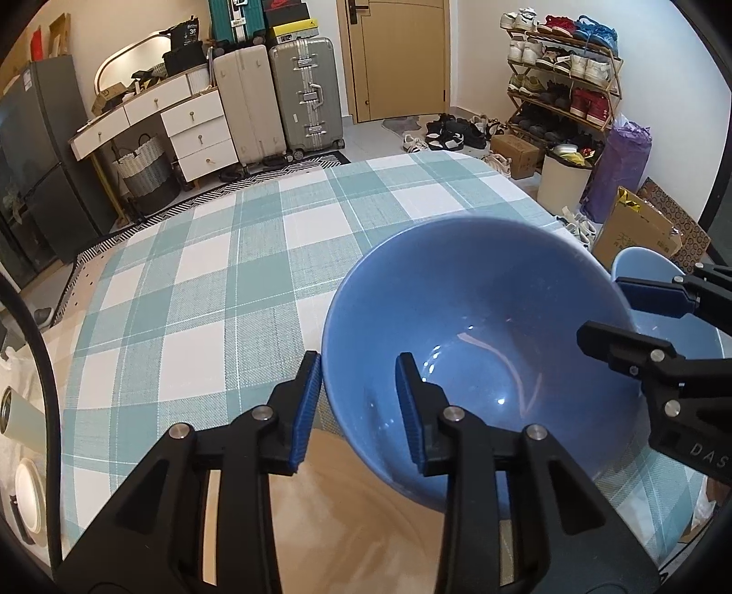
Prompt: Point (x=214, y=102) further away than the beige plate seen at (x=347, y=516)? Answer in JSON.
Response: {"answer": true}

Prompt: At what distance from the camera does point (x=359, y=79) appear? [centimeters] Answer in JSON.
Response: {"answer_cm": 209.2}

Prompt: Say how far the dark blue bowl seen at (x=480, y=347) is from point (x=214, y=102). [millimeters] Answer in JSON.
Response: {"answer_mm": 1993}

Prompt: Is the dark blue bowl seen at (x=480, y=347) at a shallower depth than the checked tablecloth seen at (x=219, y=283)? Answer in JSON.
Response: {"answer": true}

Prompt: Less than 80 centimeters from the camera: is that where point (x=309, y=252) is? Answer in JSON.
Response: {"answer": true}

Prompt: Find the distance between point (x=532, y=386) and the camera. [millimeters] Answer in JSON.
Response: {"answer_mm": 172}

